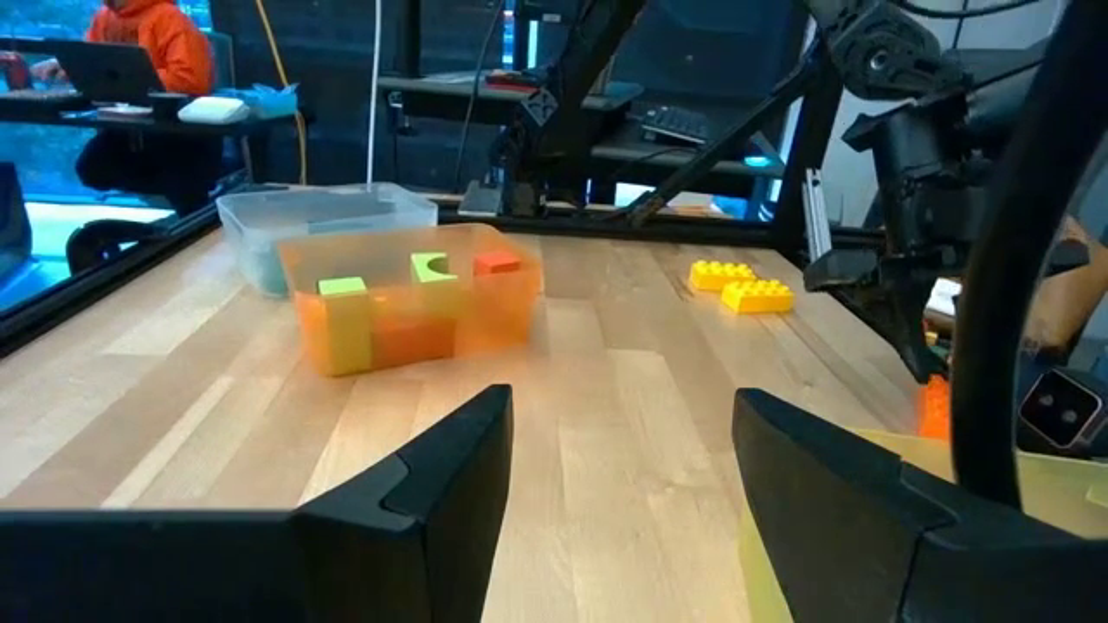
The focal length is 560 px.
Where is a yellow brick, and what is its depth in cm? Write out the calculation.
Location: (710, 274)
Opposite edges: (689, 275), (753, 275)
Size in pixels = 753 - 689 = 64 px
Actual size: about 7.0 cm
Depth = focal length * actual size / size in pixels = 560 * 7.0 / 64 = 61.2 cm
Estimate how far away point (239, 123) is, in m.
1.91
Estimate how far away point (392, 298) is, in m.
0.40
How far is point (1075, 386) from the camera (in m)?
0.37
